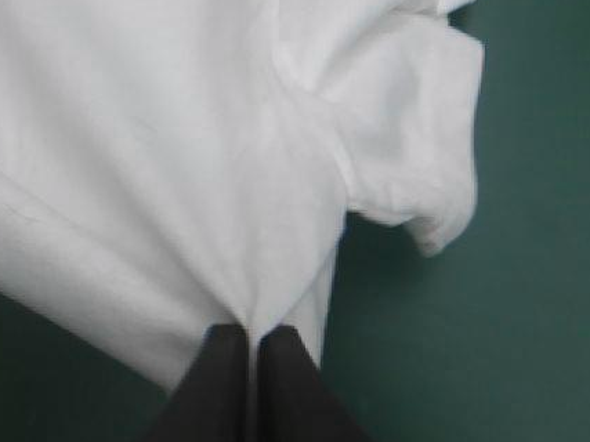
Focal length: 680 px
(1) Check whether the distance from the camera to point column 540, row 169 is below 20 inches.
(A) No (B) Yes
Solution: B
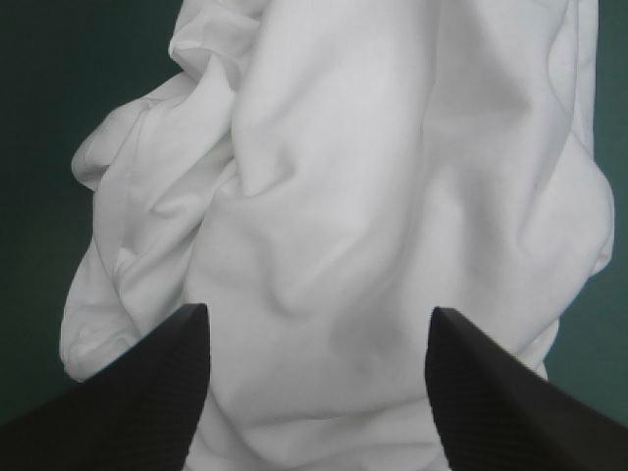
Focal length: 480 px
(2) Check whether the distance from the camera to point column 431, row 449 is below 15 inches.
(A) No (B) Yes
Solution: B
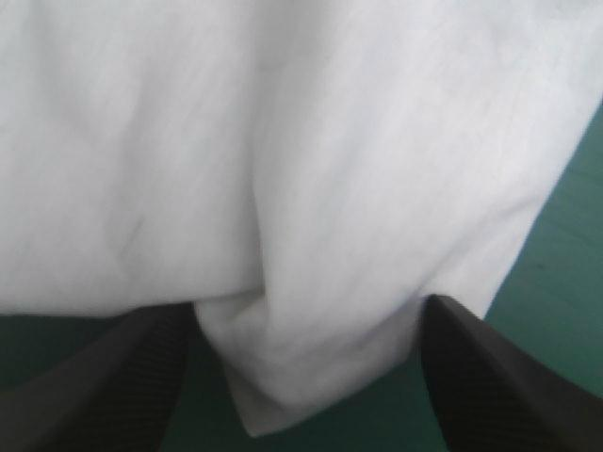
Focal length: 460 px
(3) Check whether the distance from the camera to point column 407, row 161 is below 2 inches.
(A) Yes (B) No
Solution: B
